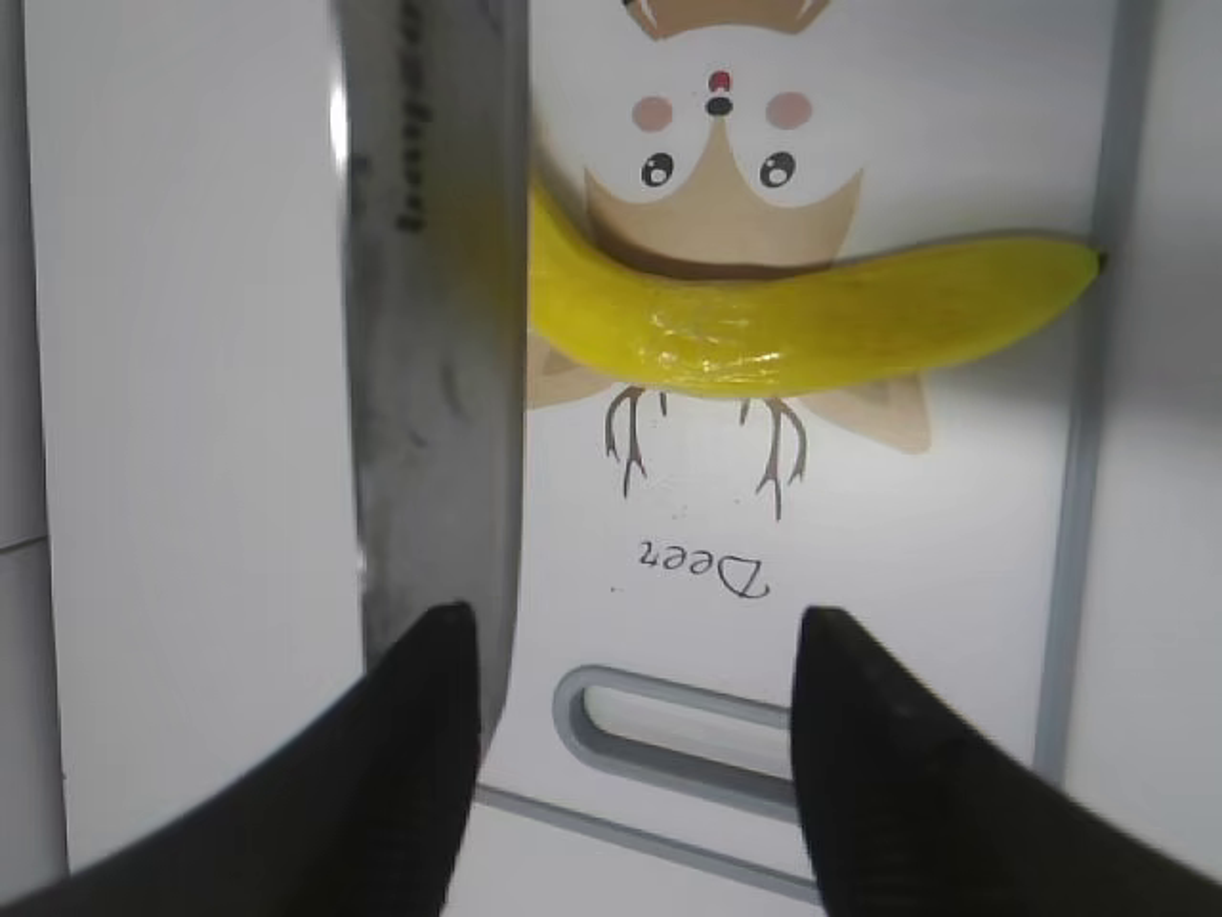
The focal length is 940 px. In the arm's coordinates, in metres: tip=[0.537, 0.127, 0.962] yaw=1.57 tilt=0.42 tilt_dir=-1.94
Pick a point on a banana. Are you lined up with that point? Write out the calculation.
Banana: pixel (930, 306)
Where the gripper would land: (858, 411)
Gap right in the image ~ 0.021 m
Gap up in the image ~ 0.035 m
Image right, in the arm's axes = (cos(yaw), sin(yaw)) = (cos(1.57), sin(1.57)) = (0.001, 1.000)
Image up, in the arm's axes = (-sin(yaw), cos(yaw)) = (-1.000, 0.001)
Move = gap right * image right + gap up * image up = 0.021 * (0.001, 1.000) + 0.035 * (-1.000, 0.001) = (-0.035, 0.021) m
Target = tip + move = (0.537, 0.127) + (-0.035, 0.021) = (0.502, 0.148) m
Length of the move = sqrt((-0.035)**2 + 0.021**2) = 0.041 m
Lined up (within 0.02 m)? 0.041 >= 0.02, so no
